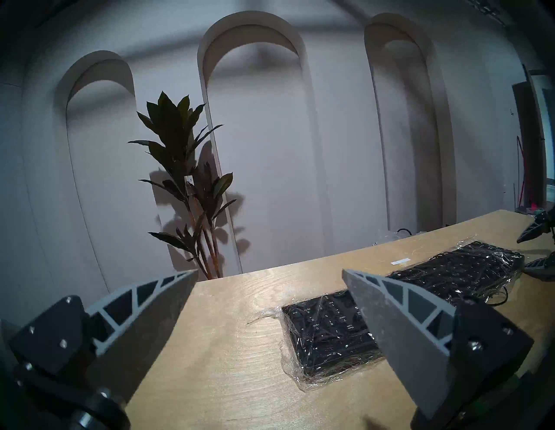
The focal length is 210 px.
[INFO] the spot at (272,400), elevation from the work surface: 0 centimetres.
